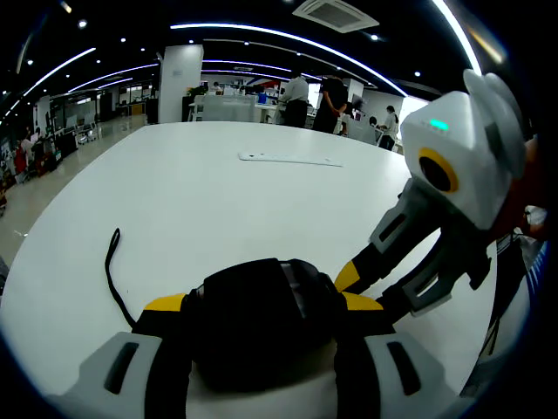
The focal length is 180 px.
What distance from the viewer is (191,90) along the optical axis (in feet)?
8.699

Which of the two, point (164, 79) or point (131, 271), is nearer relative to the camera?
point (131, 271)

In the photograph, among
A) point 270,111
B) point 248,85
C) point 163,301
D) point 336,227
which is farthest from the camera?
point 248,85

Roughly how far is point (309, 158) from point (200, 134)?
1.268ft

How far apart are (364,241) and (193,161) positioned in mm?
366

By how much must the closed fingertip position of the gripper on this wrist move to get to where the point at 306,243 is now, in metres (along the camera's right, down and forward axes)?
(0.038, -0.021, 0.099)

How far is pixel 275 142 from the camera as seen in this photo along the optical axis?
58.6cm

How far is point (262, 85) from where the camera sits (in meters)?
5.381

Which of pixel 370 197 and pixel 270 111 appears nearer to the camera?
pixel 370 197

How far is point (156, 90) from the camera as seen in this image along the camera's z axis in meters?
3.735

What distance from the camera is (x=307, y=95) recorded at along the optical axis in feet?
7.896

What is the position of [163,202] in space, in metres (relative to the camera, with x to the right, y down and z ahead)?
(-0.157, -0.015, 0.235)

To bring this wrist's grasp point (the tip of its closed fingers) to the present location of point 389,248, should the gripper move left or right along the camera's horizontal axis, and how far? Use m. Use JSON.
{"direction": "right", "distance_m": 0.084}

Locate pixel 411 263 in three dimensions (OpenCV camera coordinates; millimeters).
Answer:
(207, 75, 207)

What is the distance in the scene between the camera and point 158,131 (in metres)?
0.609

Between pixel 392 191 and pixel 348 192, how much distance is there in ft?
0.639

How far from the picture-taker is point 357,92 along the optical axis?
537.7 cm

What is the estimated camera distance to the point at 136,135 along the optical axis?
1.792 ft

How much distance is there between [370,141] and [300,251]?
1.706 meters

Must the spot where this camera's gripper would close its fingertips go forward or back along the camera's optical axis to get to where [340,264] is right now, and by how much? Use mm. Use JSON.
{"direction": "forward", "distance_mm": 79}

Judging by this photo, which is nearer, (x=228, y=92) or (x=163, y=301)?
(x=163, y=301)

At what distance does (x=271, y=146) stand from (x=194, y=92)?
3.180m

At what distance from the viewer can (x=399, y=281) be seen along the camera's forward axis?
0.102 m

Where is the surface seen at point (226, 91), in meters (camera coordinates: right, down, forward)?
(-1.349, -3.613, 4.502)

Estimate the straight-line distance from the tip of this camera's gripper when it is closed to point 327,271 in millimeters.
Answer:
87

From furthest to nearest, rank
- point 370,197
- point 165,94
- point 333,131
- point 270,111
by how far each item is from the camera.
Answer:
point 165,94 > point 270,111 > point 333,131 > point 370,197

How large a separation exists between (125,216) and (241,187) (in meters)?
0.191
